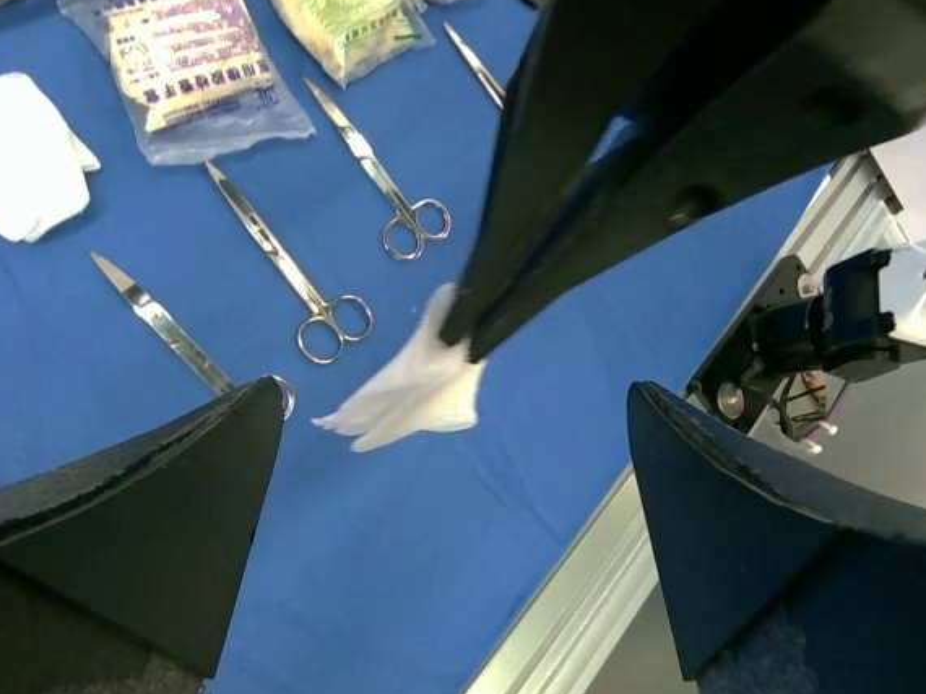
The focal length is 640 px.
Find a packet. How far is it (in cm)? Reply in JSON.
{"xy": [205, 93], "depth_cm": 35.3}
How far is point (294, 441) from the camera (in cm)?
36.3
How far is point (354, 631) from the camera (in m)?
0.36
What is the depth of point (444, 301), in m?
0.17
